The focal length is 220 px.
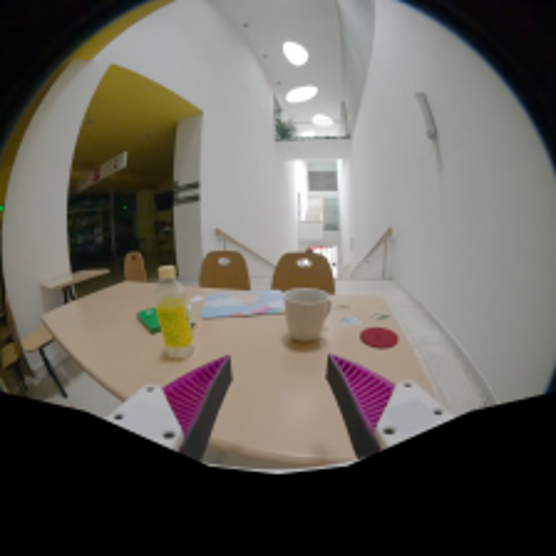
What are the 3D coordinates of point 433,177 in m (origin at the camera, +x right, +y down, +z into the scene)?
(1.994, -1.285, 2.028)

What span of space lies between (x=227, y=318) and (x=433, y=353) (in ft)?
7.007

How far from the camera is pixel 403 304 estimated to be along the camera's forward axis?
3.072 metres

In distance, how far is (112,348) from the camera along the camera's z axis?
0.359m

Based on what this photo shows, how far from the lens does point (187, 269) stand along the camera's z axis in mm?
3872

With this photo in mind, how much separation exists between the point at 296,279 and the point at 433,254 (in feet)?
7.721

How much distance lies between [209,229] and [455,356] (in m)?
4.129

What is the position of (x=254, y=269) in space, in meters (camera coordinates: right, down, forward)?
(-0.569, -0.191, 5.172)

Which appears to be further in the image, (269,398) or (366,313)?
(366,313)

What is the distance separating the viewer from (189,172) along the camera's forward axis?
3348 millimetres

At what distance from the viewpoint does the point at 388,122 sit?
2.860m

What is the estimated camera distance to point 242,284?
1.215m

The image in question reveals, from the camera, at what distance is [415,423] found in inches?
2.42

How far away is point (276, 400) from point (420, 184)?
333.4 centimetres

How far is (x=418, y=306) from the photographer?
2868 mm

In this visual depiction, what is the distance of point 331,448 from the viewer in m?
0.185

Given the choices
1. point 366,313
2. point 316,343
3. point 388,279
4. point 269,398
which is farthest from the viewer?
point 388,279

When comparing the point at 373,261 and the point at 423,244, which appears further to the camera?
the point at 373,261

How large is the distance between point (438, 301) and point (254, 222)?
161.83 inches

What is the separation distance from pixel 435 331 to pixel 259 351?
2.633 metres

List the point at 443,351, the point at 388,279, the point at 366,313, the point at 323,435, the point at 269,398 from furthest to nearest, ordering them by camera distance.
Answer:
the point at 388,279 → the point at 443,351 → the point at 366,313 → the point at 269,398 → the point at 323,435

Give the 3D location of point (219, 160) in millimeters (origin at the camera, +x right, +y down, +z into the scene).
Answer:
(-1134, -2266, 3666)
